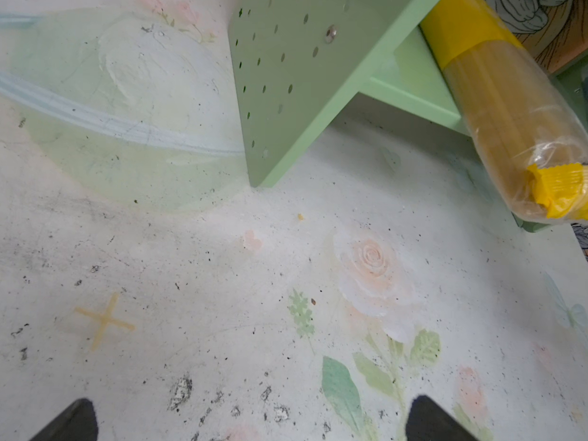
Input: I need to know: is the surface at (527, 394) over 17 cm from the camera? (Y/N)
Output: Y
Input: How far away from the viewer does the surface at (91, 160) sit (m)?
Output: about 0.206 m
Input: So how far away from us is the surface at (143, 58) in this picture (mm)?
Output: about 271 mm
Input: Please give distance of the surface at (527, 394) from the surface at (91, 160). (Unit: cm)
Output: about 47.9 cm
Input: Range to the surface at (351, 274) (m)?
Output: about 0.301 m
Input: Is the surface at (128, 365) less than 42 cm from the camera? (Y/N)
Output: Y
